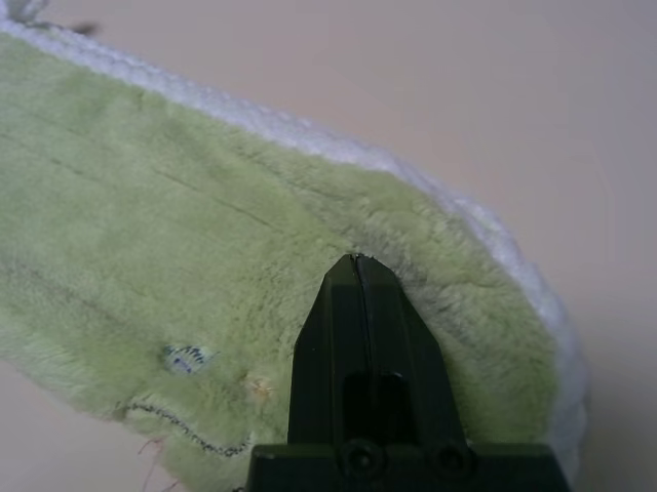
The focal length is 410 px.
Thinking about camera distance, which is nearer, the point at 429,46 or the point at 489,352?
the point at 489,352

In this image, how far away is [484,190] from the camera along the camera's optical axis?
17.7 centimetres

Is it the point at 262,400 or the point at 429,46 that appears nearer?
the point at 262,400

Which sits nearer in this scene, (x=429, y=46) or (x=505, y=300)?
(x=505, y=300)

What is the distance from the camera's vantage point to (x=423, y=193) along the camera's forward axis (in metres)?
0.135

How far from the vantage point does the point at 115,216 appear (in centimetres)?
14.6

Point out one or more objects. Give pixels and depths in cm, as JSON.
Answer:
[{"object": "towel", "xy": [205, 265], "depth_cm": 13.8}]

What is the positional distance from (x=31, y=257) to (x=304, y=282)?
0.314 ft

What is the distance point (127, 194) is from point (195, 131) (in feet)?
0.116

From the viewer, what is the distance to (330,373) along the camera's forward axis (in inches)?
3.26

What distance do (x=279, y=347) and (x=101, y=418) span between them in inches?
2.35

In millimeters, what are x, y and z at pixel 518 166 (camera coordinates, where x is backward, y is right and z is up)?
(-183, 89, 36)

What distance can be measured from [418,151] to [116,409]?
6.08 inches

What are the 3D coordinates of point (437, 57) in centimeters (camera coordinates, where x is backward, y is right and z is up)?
(-20.8, 6.0, 9.7)

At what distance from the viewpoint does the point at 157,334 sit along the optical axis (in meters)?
0.129

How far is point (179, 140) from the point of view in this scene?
158mm

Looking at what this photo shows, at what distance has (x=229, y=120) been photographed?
6.29 inches

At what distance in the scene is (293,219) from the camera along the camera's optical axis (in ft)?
0.466
